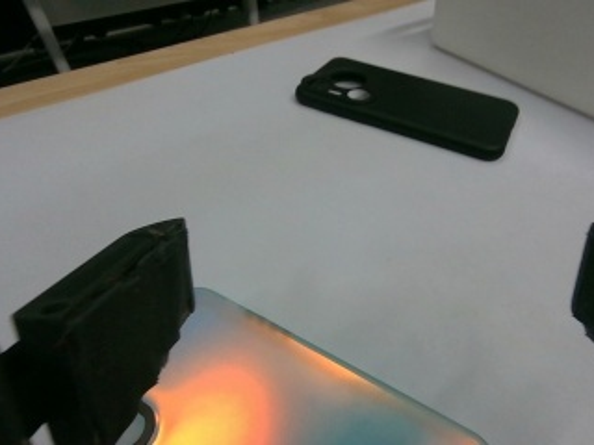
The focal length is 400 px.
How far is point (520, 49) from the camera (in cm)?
32.9
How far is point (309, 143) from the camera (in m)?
0.278
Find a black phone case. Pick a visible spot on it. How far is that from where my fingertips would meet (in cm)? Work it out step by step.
Where the fingertips would meet: at (382, 246), depth ≈ 11.2 cm
Black phone case: at (461, 119), depth ≈ 29.0 cm
Ahead = object depth - fingertip depth = 29.0 - 11.2 = 17.8 cm
Right of the fingertips ≈ 7.4 cm
Down from the fingertips ≈ -8.1 cm
Distance = √(ahead² + right² + down²) = √(17.8² + 7.4² + (-8.1)²) = 20.9 cm
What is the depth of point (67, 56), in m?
1.666
